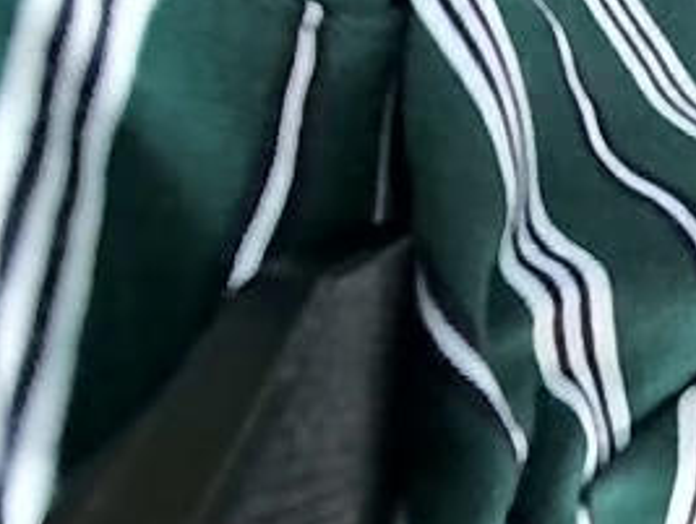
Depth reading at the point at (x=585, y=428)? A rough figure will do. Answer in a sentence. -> From the lens, the point at (x=585, y=428) is about 10 centimetres away.
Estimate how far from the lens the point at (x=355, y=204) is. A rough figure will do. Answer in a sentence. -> The z-distance from the camera to the point at (x=355, y=204) is 9 centimetres.
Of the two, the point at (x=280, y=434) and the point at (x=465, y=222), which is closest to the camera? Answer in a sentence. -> Measured from the camera, the closer of the point at (x=280, y=434) and the point at (x=465, y=222) is the point at (x=280, y=434).
